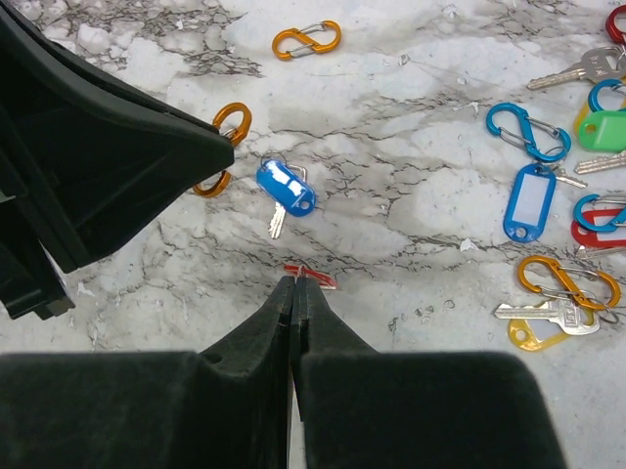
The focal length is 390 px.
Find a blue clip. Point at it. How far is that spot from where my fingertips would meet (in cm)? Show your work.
Where the fingertips would meet: pixel (297, 283), depth ~ 14.9 cm
Blue clip: pixel (524, 142), depth ~ 23.1 cm
Ahead = object depth - fingertip depth = 23.1 - 14.9 = 8.2 cm
Right of the fingertips ~ 13.4 cm
Down from the fingertips ~ -7.5 cm
Distance = sqrt(ahead**2 + right**2 + down**2) = sqrt(8.2**2 + 13.4**2 + (-7.5)**2) = 17.4 cm
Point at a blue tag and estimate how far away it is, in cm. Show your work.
Position in the image: (277, 180)
Edge pixels: (262, 164), (311, 211)
Span in the image = sqrt((311 - 262)**2 + (211 - 164)**2) = 68 px
Actual span ~ 4.8 cm
Depth = focal length * actual span / span in the image = 390 * 4.8 / 68 = 27.5 cm
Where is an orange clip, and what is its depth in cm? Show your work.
Position in the image: (314, 46)
Edge pixels: (272, 48), (340, 33)
Span in the image = sqrt((340 - 272)**2 + (48 - 33)**2) = 70 px
Actual span ~ 5.2 cm
Depth = focal length * actual span / span in the image = 390 * 5.2 / 70 = 29.0 cm
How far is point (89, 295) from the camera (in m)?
0.287
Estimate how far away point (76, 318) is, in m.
0.287
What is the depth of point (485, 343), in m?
0.222
